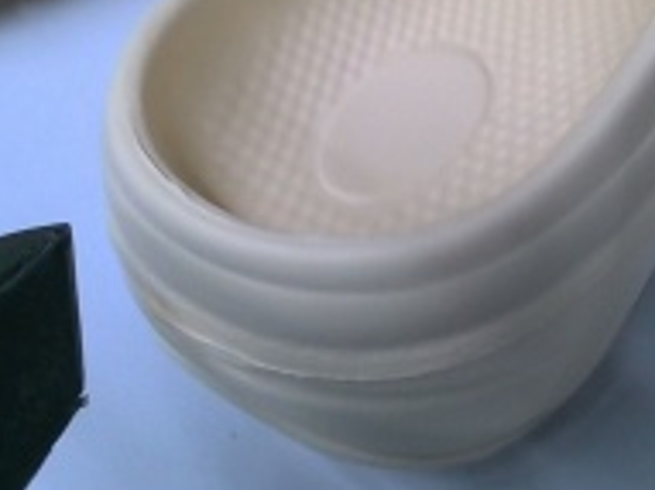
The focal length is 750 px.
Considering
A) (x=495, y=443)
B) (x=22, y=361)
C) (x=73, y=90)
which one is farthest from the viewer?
(x=73, y=90)

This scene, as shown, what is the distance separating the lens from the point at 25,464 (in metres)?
0.079

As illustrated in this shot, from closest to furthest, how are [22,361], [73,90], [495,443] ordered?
[22,361]
[495,443]
[73,90]

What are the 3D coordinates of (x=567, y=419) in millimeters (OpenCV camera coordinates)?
(46, 33, 142)

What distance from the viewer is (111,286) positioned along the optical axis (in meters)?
0.170

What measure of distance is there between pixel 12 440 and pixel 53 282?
0.65 inches

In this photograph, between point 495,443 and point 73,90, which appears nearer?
point 495,443

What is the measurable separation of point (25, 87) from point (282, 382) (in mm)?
136

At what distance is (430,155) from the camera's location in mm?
153

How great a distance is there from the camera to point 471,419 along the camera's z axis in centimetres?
12.9

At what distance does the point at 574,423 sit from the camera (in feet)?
0.463

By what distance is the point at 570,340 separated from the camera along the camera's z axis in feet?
0.386

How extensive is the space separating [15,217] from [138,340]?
0.051m

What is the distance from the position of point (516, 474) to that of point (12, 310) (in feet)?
0.319

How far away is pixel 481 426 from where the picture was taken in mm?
132

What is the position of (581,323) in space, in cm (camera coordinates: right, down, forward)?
(3.9, 1.2, 11.4)

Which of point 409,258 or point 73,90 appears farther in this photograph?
point 73,90

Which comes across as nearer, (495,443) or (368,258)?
(368,258)

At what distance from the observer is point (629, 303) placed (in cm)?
14.3

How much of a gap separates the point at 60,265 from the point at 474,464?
8.8cm

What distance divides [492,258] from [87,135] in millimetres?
138

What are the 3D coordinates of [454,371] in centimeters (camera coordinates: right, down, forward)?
(2.0, 2.0, 11.7)

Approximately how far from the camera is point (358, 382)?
118 mm
